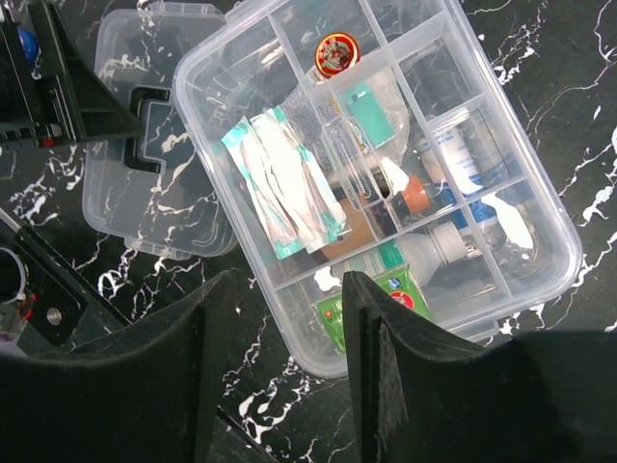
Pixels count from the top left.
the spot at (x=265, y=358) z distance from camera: 14.4 in
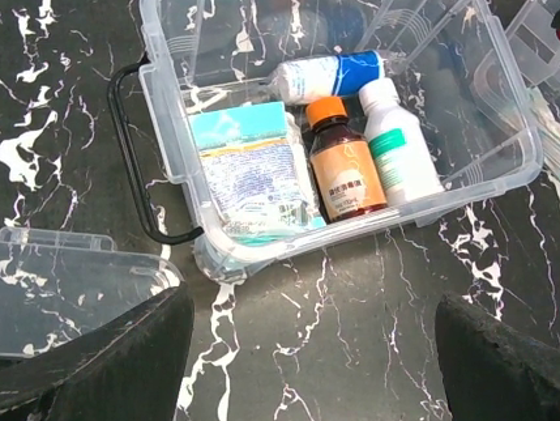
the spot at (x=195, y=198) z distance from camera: 10.1 in
